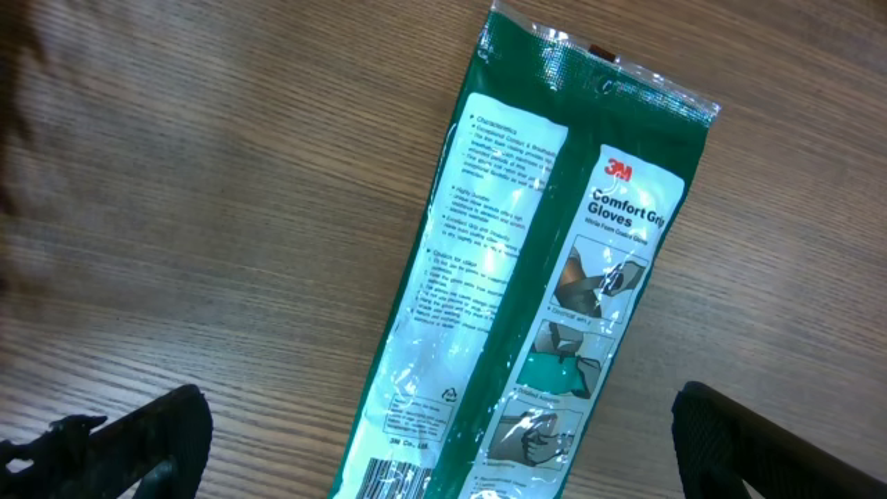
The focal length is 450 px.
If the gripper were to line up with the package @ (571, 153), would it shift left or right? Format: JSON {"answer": "right"}
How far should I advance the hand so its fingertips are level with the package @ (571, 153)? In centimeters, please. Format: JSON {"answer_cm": 15.2}
